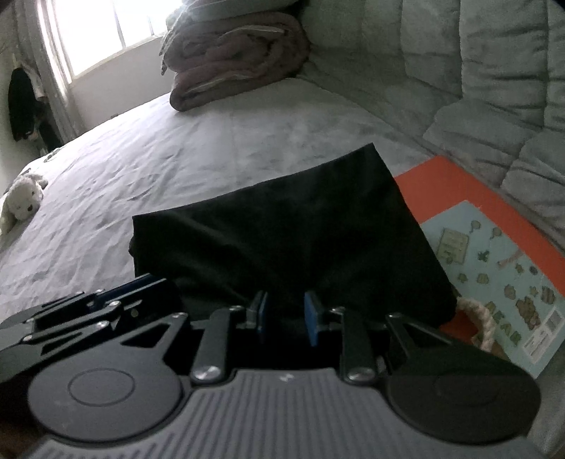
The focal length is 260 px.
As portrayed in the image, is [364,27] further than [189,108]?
No

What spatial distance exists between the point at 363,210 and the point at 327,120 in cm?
30.8

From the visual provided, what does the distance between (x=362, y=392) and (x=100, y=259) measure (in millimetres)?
369

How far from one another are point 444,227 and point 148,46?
266.5cm

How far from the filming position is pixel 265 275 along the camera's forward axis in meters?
0.172

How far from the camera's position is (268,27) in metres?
0.686

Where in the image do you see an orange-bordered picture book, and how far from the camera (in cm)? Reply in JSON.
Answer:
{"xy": [494, 254], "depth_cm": 17.0}

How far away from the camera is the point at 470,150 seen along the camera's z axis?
24.5cm

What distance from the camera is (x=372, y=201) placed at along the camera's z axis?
0.187 m

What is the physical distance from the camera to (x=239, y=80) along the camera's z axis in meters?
0.778

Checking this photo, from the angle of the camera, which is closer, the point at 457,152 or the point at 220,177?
the point at 457,152

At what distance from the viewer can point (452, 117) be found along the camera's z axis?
10.82 inches

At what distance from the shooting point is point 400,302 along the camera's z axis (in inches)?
5.74

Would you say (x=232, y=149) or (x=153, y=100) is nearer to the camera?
(x=232, y=149)

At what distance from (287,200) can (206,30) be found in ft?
2.821

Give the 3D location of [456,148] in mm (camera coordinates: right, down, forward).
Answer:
(213, -108, 263)

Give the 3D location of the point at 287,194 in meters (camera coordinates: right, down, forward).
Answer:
(0.002, -0.032, 0.205)

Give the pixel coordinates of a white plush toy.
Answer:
[23, 198]

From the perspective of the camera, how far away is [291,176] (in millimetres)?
218
